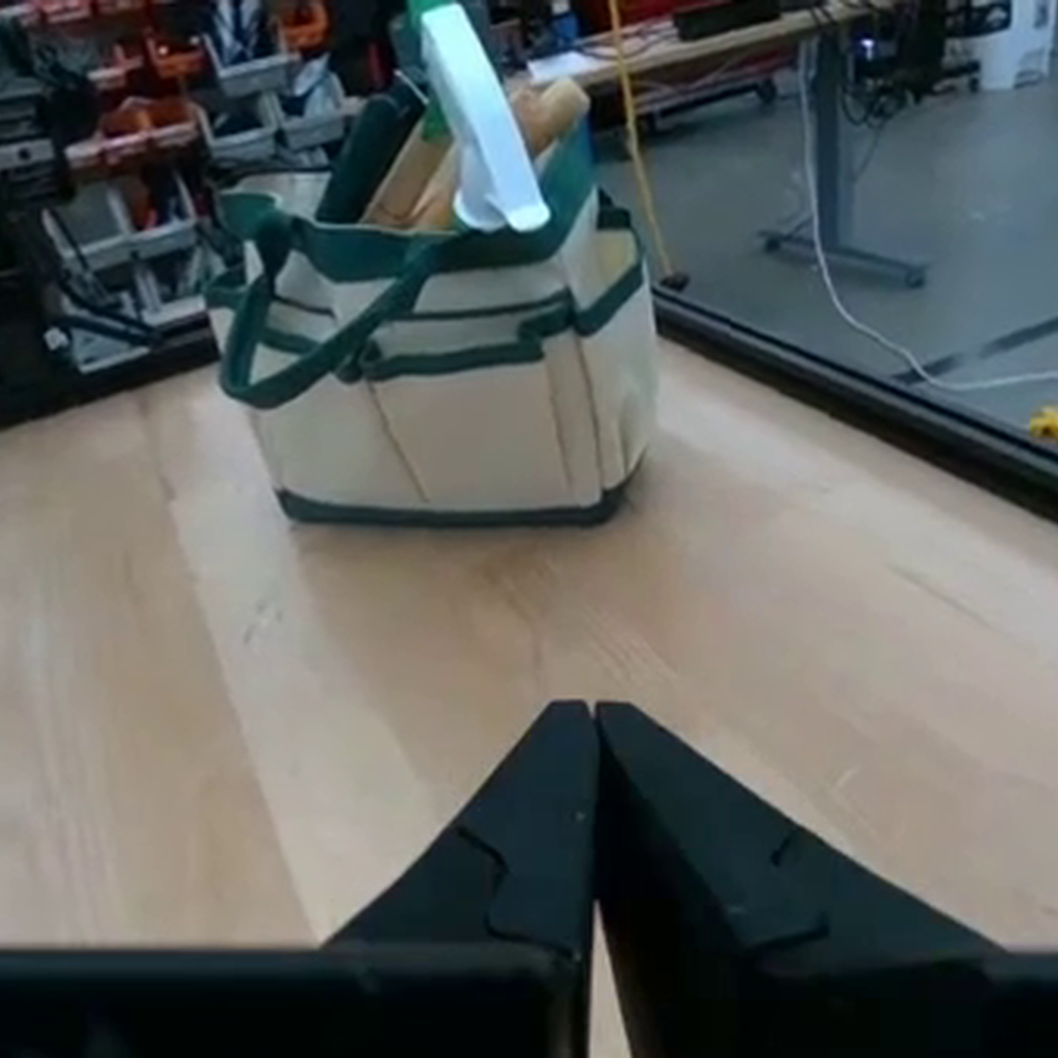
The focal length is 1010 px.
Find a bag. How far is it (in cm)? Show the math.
Location: (441, 357)
Edge pixels: (224, 370), (652, 326)
Span in the image = sqrt((652 - 224)**2 + (370 - 326)**2) = 430 px
True span ~ 16.5 cm
Distance from the camera = focal length * true span / span in the image = 1010 * 16.5 / 430 = 38.8 cm
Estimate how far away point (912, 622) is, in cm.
34.5
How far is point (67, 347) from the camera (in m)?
0.705
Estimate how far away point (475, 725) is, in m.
0.341
